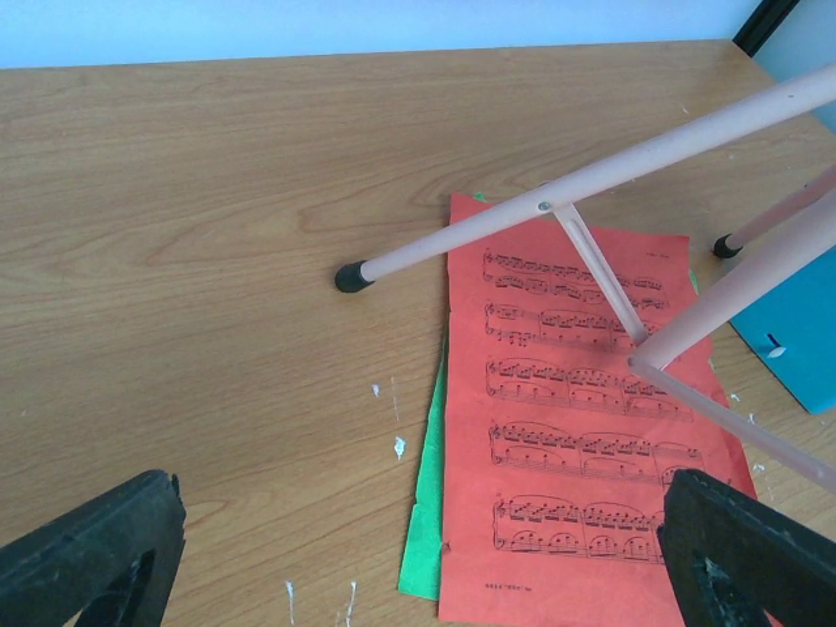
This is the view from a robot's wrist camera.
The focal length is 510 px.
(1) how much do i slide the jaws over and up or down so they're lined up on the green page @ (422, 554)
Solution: Just 2 millimeters right and 160 millimeters down.
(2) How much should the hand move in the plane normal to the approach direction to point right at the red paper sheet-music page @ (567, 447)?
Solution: The gripper should go 94 millimeters right and 141 millimeters down.
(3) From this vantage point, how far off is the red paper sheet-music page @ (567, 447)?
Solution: 324 millimeters or so.
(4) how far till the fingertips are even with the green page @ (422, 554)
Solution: That'd be 123 millimeters.
